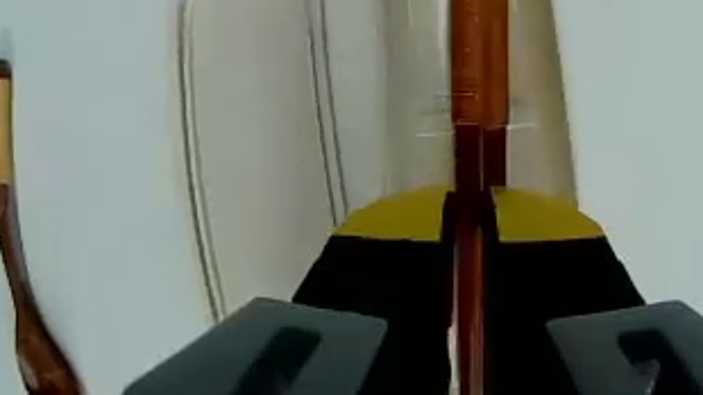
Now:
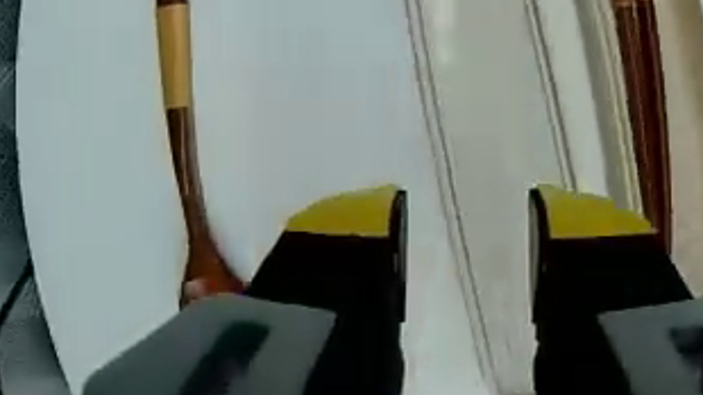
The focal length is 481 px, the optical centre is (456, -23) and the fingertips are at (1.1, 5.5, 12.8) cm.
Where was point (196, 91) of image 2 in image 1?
[14, 169]
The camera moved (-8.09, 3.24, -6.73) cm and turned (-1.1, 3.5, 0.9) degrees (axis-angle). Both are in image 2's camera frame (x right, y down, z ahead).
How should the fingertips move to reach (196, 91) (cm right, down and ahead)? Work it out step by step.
Match in image 1: (14, 169)
Lens distortion: too large to triangulate
Depth ≈ 18.2 cm
Right of the camera ≈ -11.3 cm
Down from the camera ≈ 5.0 cm
From the fingertips = (right, down, depth) - fingertips = (-11.3, 5.0, 18.2) - (1.1, 5.5, 12.8) = (-12.4, -0.5, 5.4) cm
Would closing now pinch that exact spot? no
